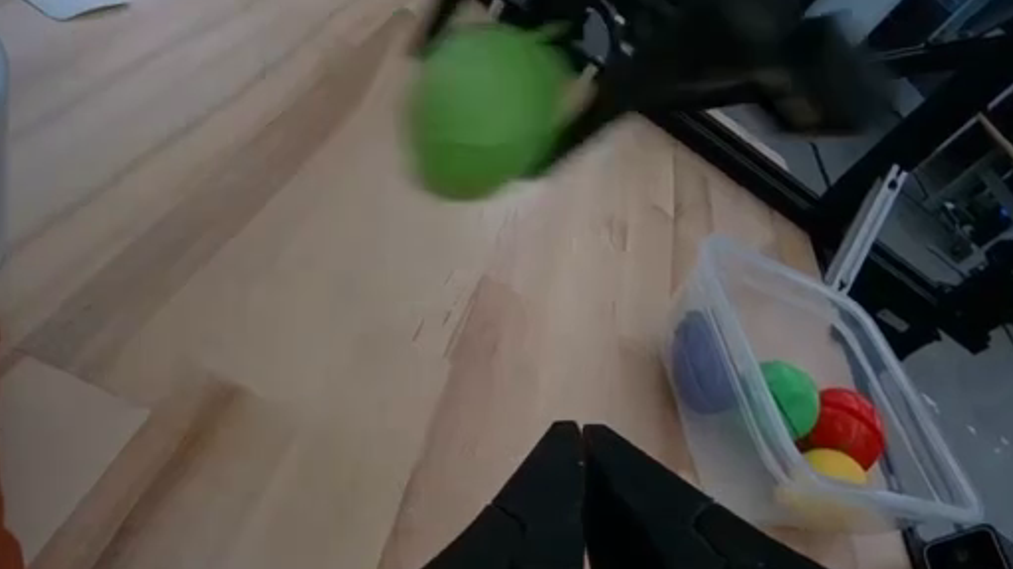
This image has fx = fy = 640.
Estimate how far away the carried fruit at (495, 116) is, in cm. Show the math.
Physical size ≈ 4.4 cm
Opposite edges: (413, 94), (555, 132)
Apparent size = √((555 - 413)² + (132 - 94)²) = 147 px
Distance from the camera = focal length · physical size / apparent size = 640 · 4.4 / 147 = 19.2 cm
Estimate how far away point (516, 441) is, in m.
0.299
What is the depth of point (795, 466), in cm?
28.9
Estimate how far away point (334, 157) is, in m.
0.353
